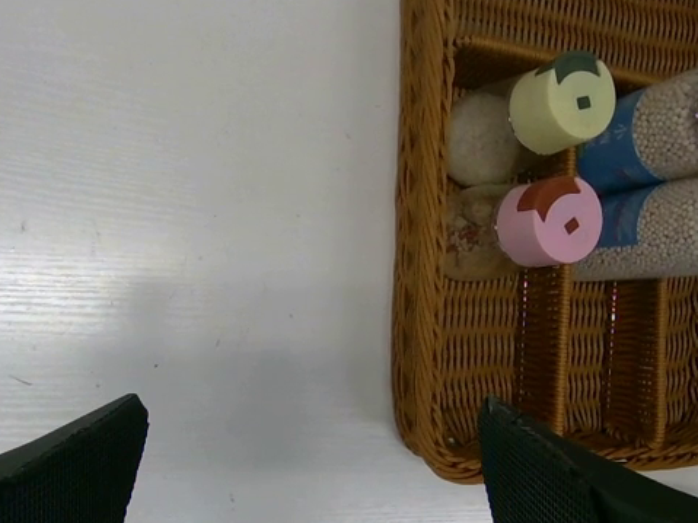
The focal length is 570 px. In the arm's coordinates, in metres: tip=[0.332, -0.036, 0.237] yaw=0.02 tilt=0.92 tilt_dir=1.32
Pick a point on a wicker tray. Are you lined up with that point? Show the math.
Wicker tray: pixel (646, 370)
Where the gripper would land, going straight down: (206, 361)
Error right in the picture ≈ 0.308 m
Error up in the picture ≈ -0.008 m
Picture right, in the arm's axes = (cos(yaw), sin(yaw)) = (cos(0.02), sin(0.02)) = (1.000, 0.020)
Picture up, in the arm's axes = (-sin(yaw), cos(yaw)) = (-0.020, 1.000)
Move = error right · picture right + error up · picture up = 0.308 · (1.000, 0.020) + (-0.008) · (-0.020, 1.000) = (0.308, -0.002) m
Target = tip + move = (0.332, -0.036) + (0.308, -0.002) = (0.640, -0.038) m
Length of the move = √(0.308² + (-0.002)²) = 0.308 m
Lined up (within 0.02 m)? 0.308 ≥ 0.02, so no
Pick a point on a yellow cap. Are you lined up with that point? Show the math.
Yellow cap: pixel (561, 104)
Where the gripper would land, going straight down: (206, 361)
Error right in the picture ≈ 0.169 m
Error up in the picture ≈ 0.139 m
Picture right, in the arm's axes = (cos(yaw), sin(yaw)) = (cos(0.02), sin(0.02)) = (1.000, 0.020)
Picture up, in the arm's axes = (-sin(yaw), cos(yaw)) = (-0.020, 1.000)
Move = error right · picture right + error up · picture up = 0.169 · (1.000, 0.020) + 0.139 · (-0.020, 1.000) = (0.166, 0.142) m
Target = tip + move = (0.332, -0.036) + (0.166, 0.142) = (0.498, 0.106) m
Length of the move = √(0.166² + 0.142²) = 0.218 m
Lined up (within 0.02 m)? 0.218 ≥ 0.02, so no
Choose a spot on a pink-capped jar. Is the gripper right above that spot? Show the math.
Pink-capped jar: pixel (542, 223)
Where the gripper would land, going straight down: (206, 361)
Error right in the picture ≈ 0.159 m
Error up in the picture ≈ 0.076 m
Picture right, in the arm's axes = (cos(yaw), sin(yaw)) = (cos(0.02), sin(0.02)) = (1.000, 0.020)
Picture up, in the arm's axes = (-sin(yaw), cos(yaw)) = (-0.020, 1.000)
Move = error right · picture right + error up · picture up = 0.159 · (1.000, 0.020) + 0.076 · (-0.020, 1.000) = (0.157, 0.079) m
Target = tip + move = (0.332, -0.036) + (0.157, 0.079) = (0.489, 0.043) m
Length of the move = √(0.157² + 0.079²) = 0.176 m
Lined up (within 0.02 m)? 0.176 ≥ 0.02, so no
